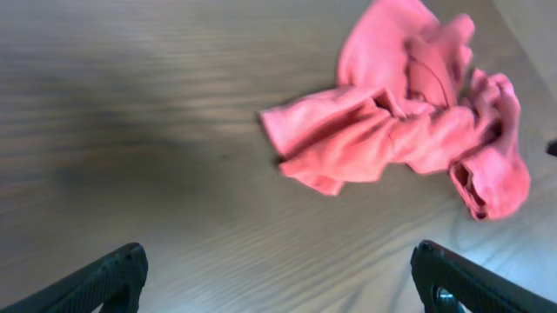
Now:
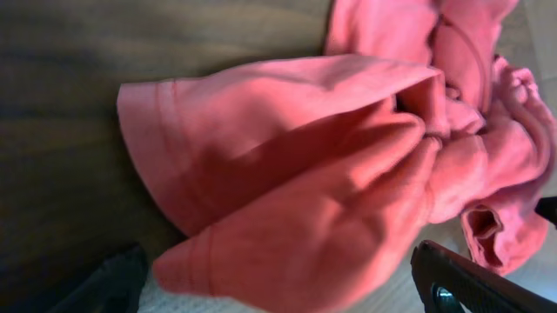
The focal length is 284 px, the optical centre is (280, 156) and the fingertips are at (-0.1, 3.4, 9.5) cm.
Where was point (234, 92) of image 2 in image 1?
[298, 108]
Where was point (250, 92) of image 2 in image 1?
[303, 107]
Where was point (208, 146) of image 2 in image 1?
[294, 129]
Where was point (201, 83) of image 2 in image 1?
[284, 107]
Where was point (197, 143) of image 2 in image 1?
[290, 128]
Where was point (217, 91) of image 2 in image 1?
[292, 108]
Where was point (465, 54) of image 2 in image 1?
[426, 75]
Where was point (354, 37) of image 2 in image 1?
[353, 77]
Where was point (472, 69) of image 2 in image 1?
[432, 83]
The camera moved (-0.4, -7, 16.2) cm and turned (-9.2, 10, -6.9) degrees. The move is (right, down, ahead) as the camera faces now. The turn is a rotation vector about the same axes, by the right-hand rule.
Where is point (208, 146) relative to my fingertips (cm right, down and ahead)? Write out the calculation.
Same point in image 1: (294, 129)
Lens distortion: small
With the camera's turn undone = (294, 129) rotated by (9.2, -10, 6.9) degrees = (250, 80)
Parallax in y = 80 - 146 = -66 px
Pixels from centre = 80 - 156 = -76 px
Depth = (focal length · move down - pixels from centre · move ahead) / parallax = (284 · (-7) - (-76) · 16.2) / (-66) = (-1988 - (-1231.2)) / (-66) = -756.8 / (-66) = 11.5 cm
Right of the camera = (x - centre x) · depth / focal length = (208 - 280) · 11.5 / 284 = -2.9 cm
Down from the camera = (y - centre y) · depth / focal length = (146 - 156) · 11.5 / 284 = -0.4 cm
From the fingertips = (right, down, depth) - fingertips = (-2.9, -0.4, 11.5) - (-0.1, 3.4, 9.5) = (-2.8, -3.8, 2.0) cm
Between the fingers? no
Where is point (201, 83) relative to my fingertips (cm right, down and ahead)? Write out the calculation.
Same point in image 1: (284, 107)
Lens distortion: small
With the camera's turn undone = (284, 107) rotated by (9.2, -10, 6.9) degrees = (242, 55)
Parallax in x = 242 - 201 = 41 px
Pixels from centre = 242 - 280 = -38 px
Depth = (focal length · move right - pixels from centre · move ahead) / parallax = (284 · (-0.4) - (-38) · 16.2) / 41 = (-113.6 - (-615.6)) / 41 = 502 / 41 = 12.2 cm
Right of the camera = (x - centre x) · depth / focal length = (201 - 280) · 12.2 / 284 = -3.4 cm
Down from the camera = (y - centre y) · depth / focal length = (83 - 156) · 12.2 / 284 = -3.1 cm
From the fingertips = (right, down, depth) - fingertips = (-3.4, -3.1, 12.2) - (-0.1, 3.4, 9.5) = (-3.3, -6.5, 2.7) cm
Between the fingers? no
